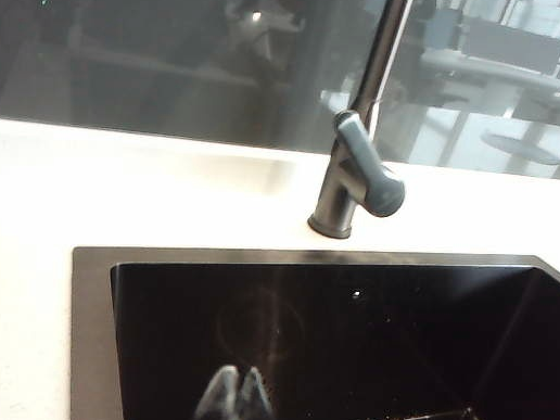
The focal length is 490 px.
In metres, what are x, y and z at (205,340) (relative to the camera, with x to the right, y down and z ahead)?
(-0.062, 0.108, 0.416)

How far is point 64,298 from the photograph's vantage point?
327mm

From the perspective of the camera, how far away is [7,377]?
262 mm

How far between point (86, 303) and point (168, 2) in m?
0.274

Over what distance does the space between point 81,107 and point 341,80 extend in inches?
10.46

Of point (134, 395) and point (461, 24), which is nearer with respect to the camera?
point (134, 395)

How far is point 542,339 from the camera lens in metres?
0.523

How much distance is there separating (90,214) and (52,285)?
0.110 m

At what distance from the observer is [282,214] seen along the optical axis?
527 millimetres

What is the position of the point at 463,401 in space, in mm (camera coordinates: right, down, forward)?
(218, 226, 592)

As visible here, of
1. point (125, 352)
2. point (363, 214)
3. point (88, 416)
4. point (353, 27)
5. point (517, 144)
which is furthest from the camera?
point (517, 144)

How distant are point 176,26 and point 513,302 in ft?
1.491

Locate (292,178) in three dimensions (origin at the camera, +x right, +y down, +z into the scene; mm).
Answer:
(14, -35, 545)

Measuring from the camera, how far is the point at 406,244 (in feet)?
1.736

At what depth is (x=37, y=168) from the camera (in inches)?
18.00

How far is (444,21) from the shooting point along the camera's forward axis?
1.783 ft

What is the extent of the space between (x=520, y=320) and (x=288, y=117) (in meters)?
0.340

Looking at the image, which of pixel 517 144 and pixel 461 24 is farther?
pixel 517 144

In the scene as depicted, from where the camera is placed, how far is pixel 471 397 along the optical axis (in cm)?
58.9

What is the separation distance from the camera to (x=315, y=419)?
510 millimetres

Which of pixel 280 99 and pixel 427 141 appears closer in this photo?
pixel 280 99

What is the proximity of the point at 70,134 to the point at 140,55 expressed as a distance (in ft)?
0.318

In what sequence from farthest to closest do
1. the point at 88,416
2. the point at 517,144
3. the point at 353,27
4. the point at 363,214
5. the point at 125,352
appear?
the point at 517,144 → the point at 363,214 → the point at 353,27 → the point at 125,352 → the point at 88,416
